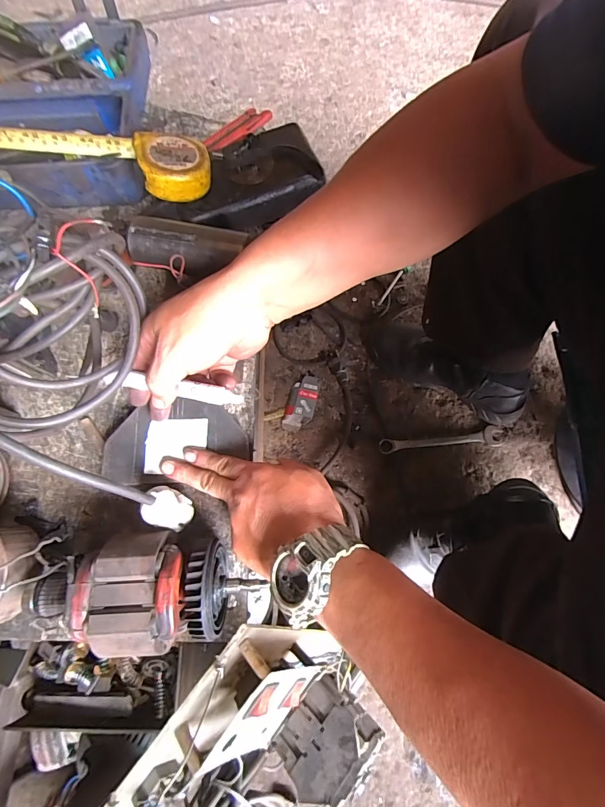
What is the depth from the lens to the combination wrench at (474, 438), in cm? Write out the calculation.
Edge pixels: (378, 445), (503, 434)
True span across the line of sight ≈ 22.7 cm
Span in pixels = √((503 − 378)² + (445 − 434)²) = 125 px
Focal length ≈ 390 px
Distance = focal length × true span / span in pixels = 390 × 22.7 / 125 = 70.8 cm
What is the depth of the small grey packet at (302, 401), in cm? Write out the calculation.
Edge pixels: (310, 374), (294, 429)
True span across the line of sight ≈ 10.9 cm
Span in pixels = √((310 − 294)² + (429 − 374)²) = 57 px
Distance = focal length × true span / span in pixels = 390 × 10.9 / 57 = 74.6 cm
